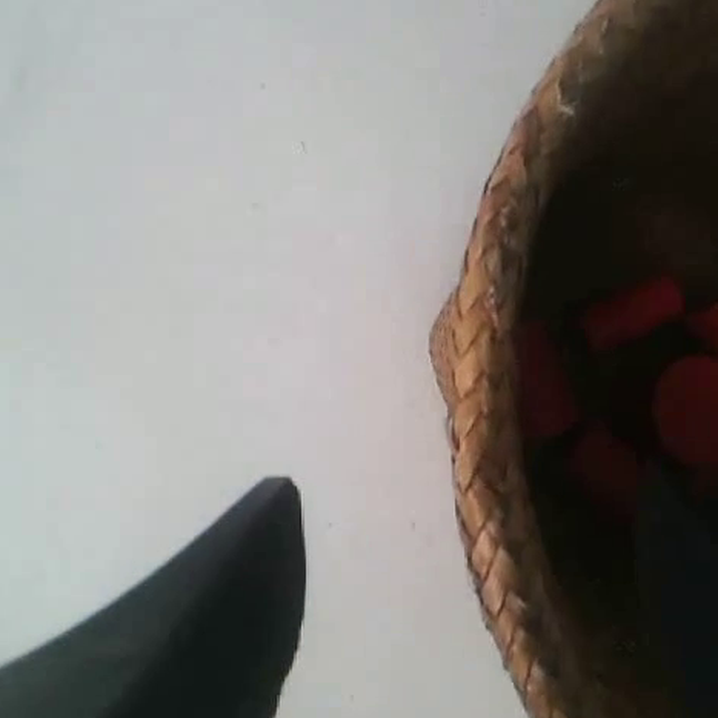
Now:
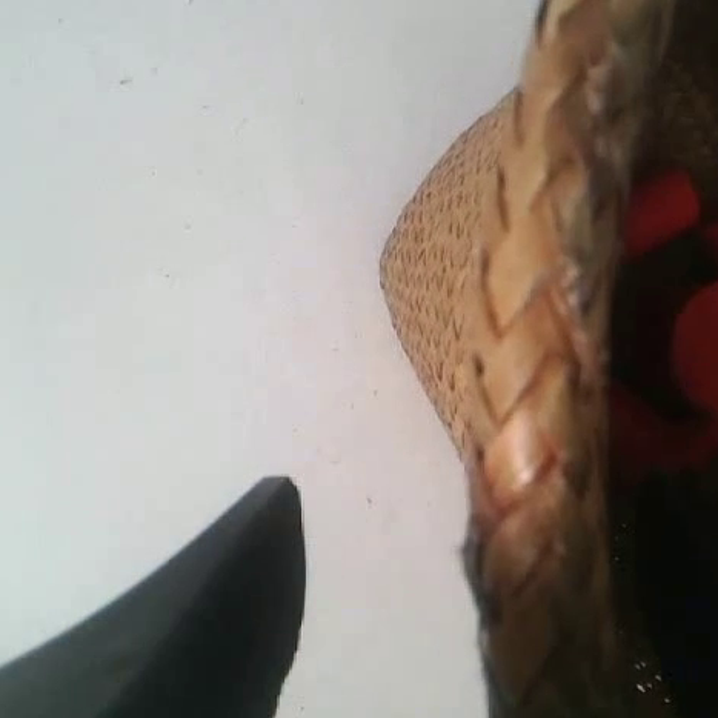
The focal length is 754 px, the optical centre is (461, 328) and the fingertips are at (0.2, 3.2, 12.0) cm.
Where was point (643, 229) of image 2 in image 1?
[638, 319]
